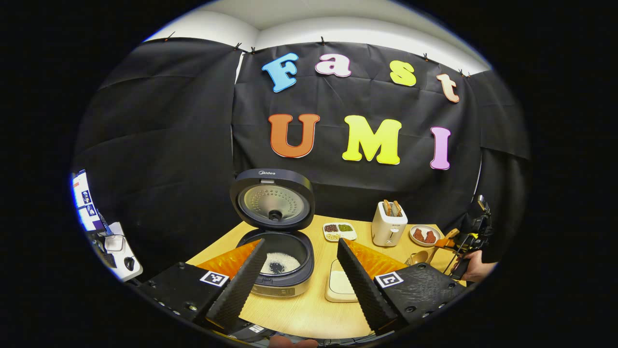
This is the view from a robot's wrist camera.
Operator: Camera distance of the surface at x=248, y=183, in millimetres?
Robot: around 330 millimetres
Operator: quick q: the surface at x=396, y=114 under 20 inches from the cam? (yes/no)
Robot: no
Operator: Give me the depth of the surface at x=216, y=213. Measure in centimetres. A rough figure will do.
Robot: around 89 centimetres
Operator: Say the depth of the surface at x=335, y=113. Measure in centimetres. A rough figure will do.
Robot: around 80 centimetres
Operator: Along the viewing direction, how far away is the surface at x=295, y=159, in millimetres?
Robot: around 907 millimetres
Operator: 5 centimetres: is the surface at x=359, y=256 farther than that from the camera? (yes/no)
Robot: yes
